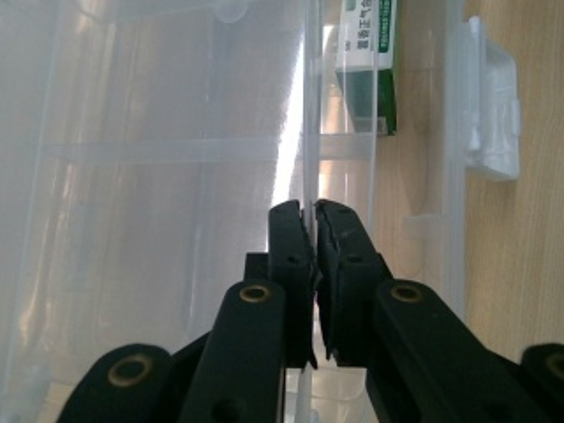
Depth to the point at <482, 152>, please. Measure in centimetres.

17.8 cm

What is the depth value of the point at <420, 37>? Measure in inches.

11.0 in

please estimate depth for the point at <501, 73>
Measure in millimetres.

195 mm

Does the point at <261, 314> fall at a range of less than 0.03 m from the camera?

no

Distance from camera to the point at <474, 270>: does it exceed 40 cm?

no

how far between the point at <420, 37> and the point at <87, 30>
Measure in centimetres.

25.3 cm

